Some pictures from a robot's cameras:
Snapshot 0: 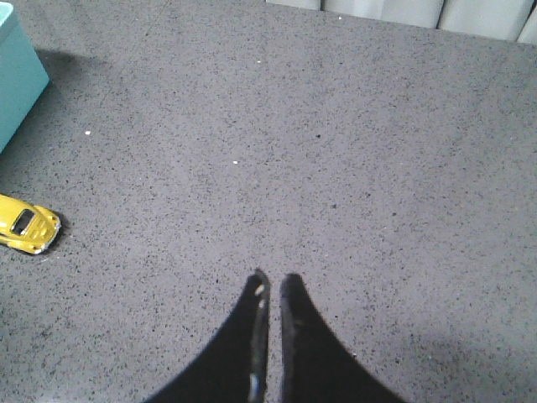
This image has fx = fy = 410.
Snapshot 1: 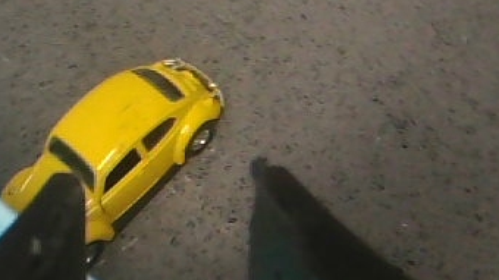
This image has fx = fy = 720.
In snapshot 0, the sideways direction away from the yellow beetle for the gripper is right.
